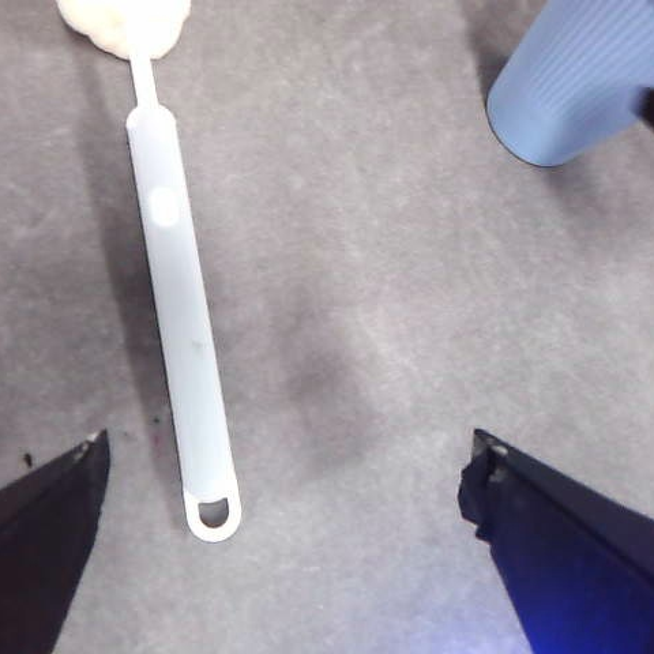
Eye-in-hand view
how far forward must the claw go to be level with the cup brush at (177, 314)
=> around 0.106 metres
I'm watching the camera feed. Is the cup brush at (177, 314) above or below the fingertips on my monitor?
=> above
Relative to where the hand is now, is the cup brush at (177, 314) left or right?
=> left
